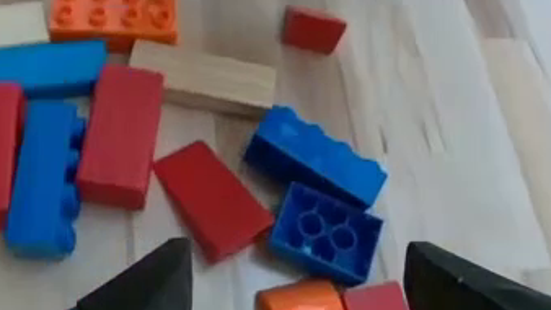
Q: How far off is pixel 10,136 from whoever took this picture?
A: 22.0 centimetres
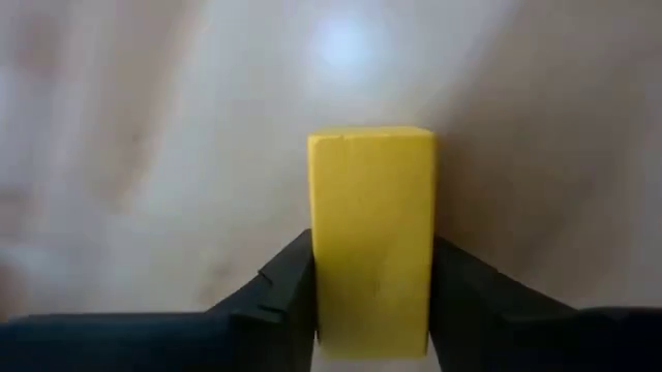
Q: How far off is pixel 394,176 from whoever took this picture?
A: 7.8 centimetres
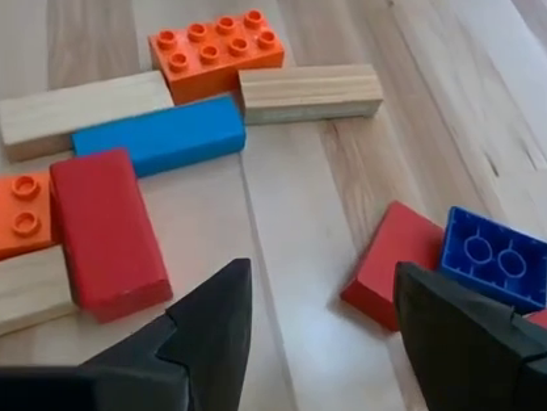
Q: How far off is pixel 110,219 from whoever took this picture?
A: 16.0 centimetres
